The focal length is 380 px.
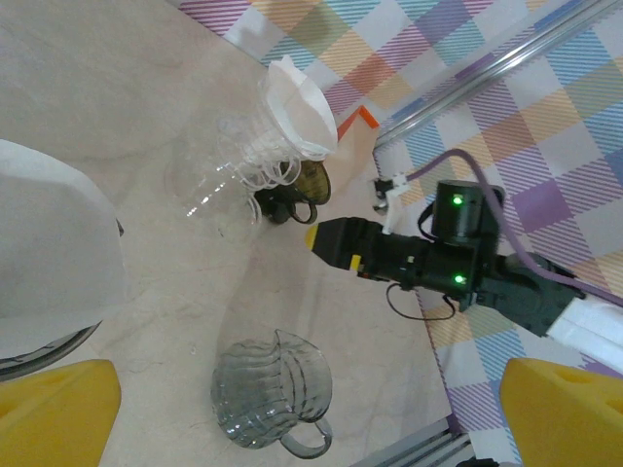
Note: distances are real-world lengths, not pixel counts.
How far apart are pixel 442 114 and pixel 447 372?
2.027 feet

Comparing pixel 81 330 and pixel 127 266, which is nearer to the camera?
pixel 81 330

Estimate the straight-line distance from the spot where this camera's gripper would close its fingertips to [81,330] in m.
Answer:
0.130

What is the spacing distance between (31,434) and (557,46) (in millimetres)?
1043

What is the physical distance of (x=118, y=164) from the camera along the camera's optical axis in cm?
41.5

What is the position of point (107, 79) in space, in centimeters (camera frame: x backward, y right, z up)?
(-44.9, -23.5, 18.5)

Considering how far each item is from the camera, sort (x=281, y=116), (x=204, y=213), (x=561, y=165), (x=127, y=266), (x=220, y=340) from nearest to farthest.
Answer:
(x=281, y=116), (x=127, y=266), (x=220, y=340), (x=204, y=213), (x=561, y=165)

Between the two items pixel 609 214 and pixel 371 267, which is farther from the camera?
pixel 609 214

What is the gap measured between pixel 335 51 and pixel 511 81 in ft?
1.383

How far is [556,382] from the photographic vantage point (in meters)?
0.074

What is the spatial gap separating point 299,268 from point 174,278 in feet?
0.709

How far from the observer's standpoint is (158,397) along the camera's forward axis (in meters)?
0.350

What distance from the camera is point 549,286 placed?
352 millimetres

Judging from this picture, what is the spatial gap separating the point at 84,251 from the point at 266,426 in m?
0.253

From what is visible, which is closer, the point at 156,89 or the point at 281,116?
the point at 281,116

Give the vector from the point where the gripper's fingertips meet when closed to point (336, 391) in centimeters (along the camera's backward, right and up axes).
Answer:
(-44.1, 4.2, -18.5)

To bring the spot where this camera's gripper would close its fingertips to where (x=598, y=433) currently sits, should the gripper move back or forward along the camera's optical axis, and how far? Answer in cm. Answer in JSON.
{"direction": "back", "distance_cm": 2.9}

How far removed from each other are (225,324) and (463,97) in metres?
0.802

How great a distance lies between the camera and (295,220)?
566mm

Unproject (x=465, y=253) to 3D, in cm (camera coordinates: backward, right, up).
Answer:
(-39.1, 16.4, -1.9)

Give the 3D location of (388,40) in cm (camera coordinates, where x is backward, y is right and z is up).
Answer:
(-76.1, 16.7, 39.0)

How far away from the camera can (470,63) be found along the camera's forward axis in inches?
34.19

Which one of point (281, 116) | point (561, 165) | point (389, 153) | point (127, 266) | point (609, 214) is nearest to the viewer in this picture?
point (281, 116)

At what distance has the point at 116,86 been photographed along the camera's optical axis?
0.454 metres

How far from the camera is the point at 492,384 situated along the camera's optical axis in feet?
2.552

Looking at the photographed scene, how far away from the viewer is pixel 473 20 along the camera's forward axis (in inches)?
29.85

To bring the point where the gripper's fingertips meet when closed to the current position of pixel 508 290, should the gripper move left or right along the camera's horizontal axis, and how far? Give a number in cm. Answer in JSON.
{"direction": "right", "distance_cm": 19.4}
